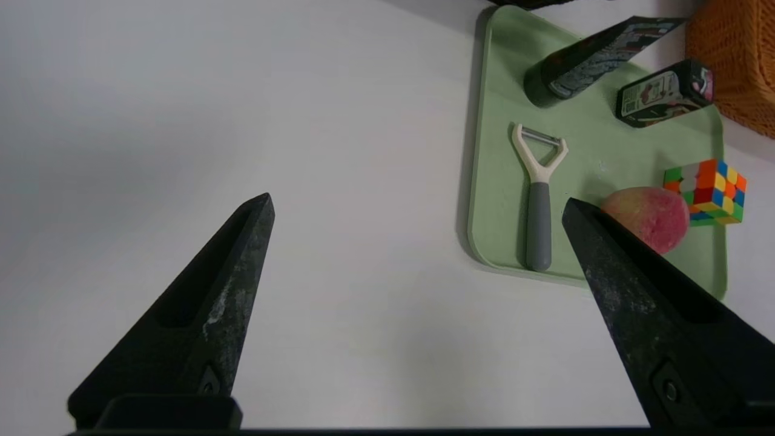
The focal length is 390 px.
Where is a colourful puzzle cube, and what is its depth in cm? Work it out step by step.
Location: (709, 182)
Endpoints: (703, 161), (707, 224)
Span in pixels = sqrt((707 - 703)**2 + (224 - 161)**2) = 63 px
True span ~ 7.3 cm
Depth = focal length * true span / span in pixels = 390 * 7.3 / 63 = 45.2 cm
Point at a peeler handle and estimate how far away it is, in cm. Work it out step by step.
Location: (539, 208)
Endpoints: (538, 182), (538, 270)
Span in pixels = 270 - 182 = 88 px
True span ~ 8.4 cm
Depth = focal length * true span / span in pixels = 390 * 8.4 / 88 = 37.2 cm
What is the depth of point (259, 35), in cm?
30.2
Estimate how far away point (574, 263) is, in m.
0.395
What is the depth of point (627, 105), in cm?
43.8
